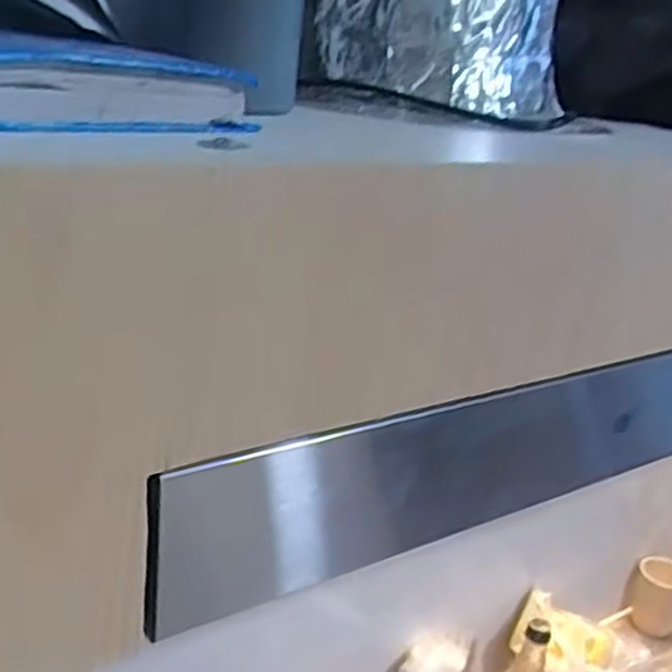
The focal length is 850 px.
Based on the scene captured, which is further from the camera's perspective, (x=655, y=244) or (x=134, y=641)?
(x=655, y=244)

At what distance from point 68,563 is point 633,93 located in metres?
0.486

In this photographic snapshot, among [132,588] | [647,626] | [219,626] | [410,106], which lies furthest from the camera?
[647,626]

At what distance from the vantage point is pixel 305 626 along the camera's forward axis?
1082mm

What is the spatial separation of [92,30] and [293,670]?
857mm

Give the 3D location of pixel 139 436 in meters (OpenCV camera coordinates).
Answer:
(-0.069, 0.035, 0.298)

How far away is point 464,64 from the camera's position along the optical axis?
49.6 centimetres

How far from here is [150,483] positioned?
0.309m

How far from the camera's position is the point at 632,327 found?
0.457 meters

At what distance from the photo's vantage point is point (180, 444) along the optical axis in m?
0.308

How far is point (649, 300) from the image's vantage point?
1.498 ft

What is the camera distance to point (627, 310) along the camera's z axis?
0.457 metres

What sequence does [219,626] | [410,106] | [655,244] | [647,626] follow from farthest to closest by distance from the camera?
[647,626] → [219,626] → [410,106] → [655,244]

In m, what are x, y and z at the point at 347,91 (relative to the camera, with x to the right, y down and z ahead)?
(0.007, -0.148, 0.519)

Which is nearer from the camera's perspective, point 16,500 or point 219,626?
point 16,500

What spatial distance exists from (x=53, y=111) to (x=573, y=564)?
1.203 m

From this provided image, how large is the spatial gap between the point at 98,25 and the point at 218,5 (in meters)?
0.059

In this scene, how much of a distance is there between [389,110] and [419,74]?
2.7 centimetres

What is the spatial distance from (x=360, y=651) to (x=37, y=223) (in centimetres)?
95.0

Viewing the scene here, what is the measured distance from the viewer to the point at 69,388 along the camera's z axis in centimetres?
27.9

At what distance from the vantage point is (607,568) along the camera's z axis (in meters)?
1.302

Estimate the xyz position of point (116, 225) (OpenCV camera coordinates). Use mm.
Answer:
(-69, -35, 269)

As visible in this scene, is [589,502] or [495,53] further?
[589,502]
